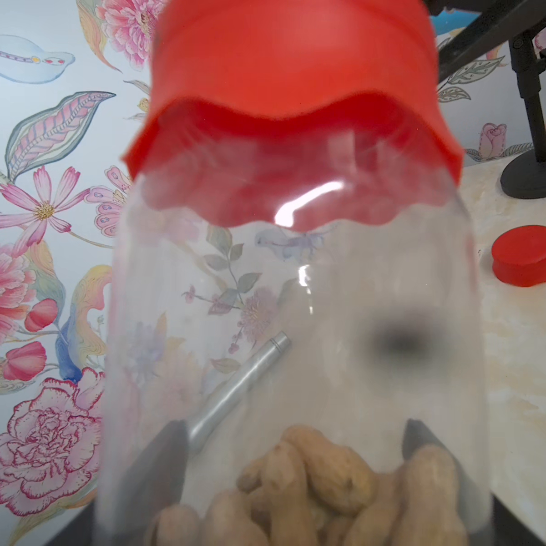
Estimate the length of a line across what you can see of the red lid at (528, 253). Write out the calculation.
Real span ≈ 6.9 cm
Edges: (522, 226), (536, 284)
Span in the image = sqrt((536 - 522)^2 + (284 - 226)^2) = 60 px
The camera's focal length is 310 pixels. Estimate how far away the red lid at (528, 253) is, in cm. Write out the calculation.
Distance = focal length * real span / span in the image = 310 * 6.9 / 60 = 35.6 cm
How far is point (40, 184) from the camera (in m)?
0.376
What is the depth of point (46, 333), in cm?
37.8
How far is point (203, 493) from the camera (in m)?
0.066
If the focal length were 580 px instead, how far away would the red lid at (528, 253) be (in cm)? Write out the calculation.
Distance = focal length * real span / span in the image = 580 * 6.9 / 60 = 66.7 cm
